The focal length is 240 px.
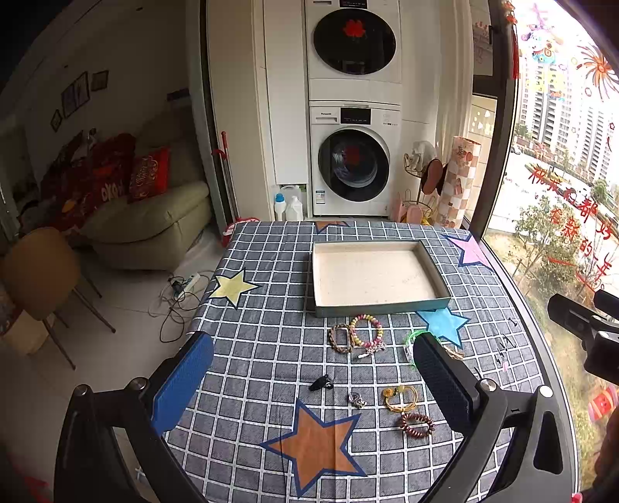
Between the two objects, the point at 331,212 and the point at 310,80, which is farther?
the point at 331,212

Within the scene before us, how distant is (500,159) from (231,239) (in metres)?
1.411

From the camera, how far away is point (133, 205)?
3.932 ft

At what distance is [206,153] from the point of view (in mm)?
1209

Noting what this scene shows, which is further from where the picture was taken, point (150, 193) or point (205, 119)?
point (150, 193)

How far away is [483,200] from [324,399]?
1436 mm

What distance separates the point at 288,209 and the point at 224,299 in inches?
46.52

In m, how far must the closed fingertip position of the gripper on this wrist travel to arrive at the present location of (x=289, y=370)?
0.290

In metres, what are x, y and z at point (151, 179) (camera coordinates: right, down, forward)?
(-1.112, -0.589, 1.309)

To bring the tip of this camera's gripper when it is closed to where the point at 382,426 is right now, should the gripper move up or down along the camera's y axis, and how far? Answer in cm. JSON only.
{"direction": "down", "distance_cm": 21.4}

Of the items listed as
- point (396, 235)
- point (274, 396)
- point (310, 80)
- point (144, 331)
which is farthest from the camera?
point (310, 80)

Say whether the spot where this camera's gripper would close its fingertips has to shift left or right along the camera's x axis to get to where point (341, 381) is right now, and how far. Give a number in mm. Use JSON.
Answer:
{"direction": "right", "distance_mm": 49}

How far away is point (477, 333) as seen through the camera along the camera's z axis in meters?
0.400

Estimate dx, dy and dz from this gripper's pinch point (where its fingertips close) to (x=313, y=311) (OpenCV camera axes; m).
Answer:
(0.003, 0.060, 0.346)

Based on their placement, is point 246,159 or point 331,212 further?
point 331,212

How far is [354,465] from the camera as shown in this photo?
0.820 feet

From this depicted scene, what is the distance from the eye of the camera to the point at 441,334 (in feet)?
1.353

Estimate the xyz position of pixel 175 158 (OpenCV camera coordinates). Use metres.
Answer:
(-0.967, -0.746, 1.365)

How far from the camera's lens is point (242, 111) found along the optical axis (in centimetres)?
104.8

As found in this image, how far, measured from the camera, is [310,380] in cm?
36.4

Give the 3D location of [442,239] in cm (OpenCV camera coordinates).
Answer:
(39.9, -7.7, 65.0)

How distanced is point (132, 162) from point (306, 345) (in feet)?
6.868

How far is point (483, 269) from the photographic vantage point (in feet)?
1.796

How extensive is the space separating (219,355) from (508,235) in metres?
1.693

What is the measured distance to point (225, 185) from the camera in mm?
1296

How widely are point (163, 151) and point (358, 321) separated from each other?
172.7cm

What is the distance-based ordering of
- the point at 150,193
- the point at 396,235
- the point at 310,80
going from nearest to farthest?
1. the point at 396,235
2. the point at 310,80
3. the point at 150,193
